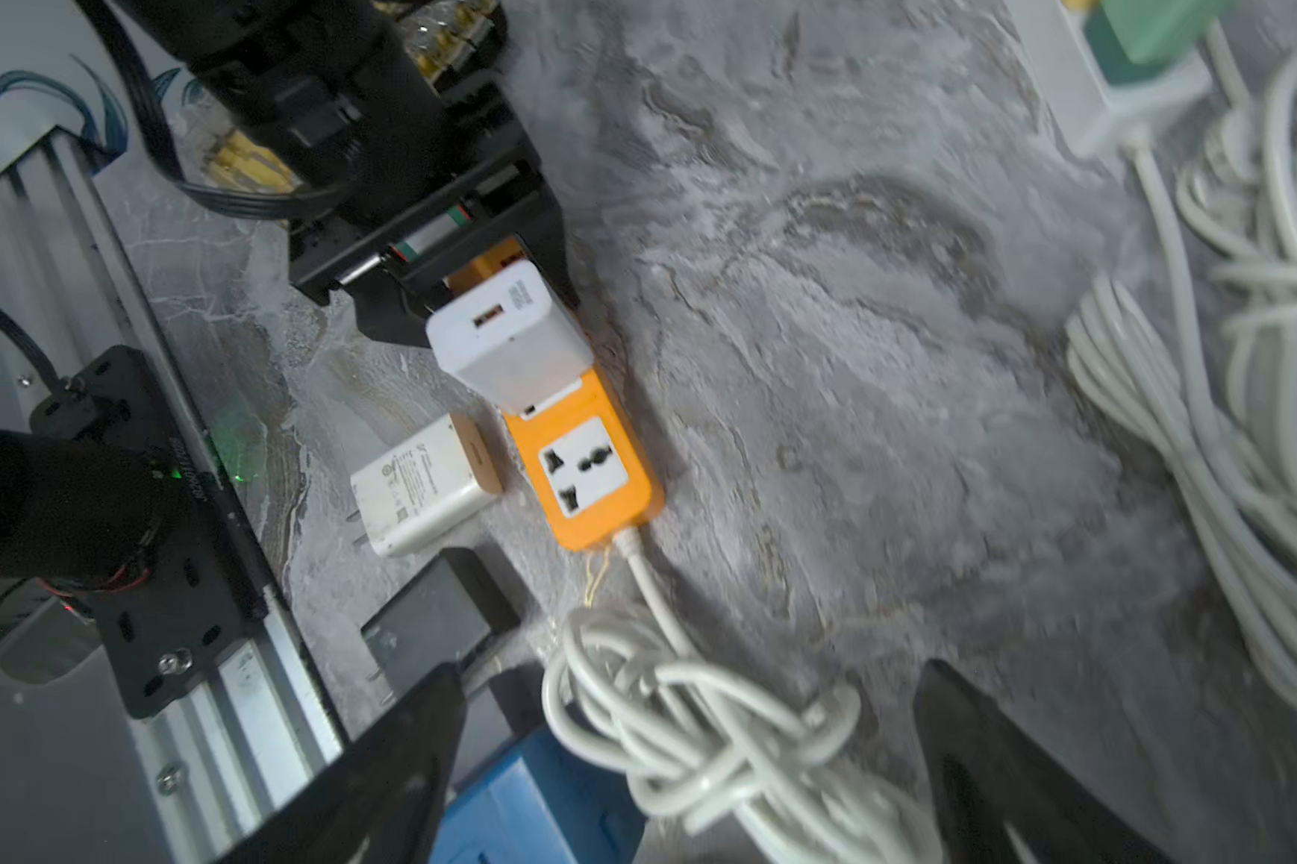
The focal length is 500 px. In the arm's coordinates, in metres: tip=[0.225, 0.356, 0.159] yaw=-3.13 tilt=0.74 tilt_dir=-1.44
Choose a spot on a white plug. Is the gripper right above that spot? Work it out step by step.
White plug: at (508, 340)
Going straight down, the gripper lands at: (733, 616)
Error right in the image ≈ -0.082 m
Error up in the image ≈ 0.098 m
Image right, in the arm's axes = (cos(yaw), sin(yaw)) = (cos(-3.13), sin(-3.13)) = (-1.000, -0.012)
Image up, in the arm's axes = (-sin(yaw), cos(yaw)) = (0.012, -1.000)
Move = error right × image right + error up × image up = -0.082 × (-1.000, -0.012) + 0.098 × (0.012, -1.000) = (0.083, -0.097) m
Goal = tip + move = (0.225, 0.356) + (0.083, -0.097) = (0.308, 0.259) m
Distance to move = √(0.083² + (-0.097)²) = 0.128 m
Lined up (within 0.02 m)? 0.128 ≥ 0.02, so no
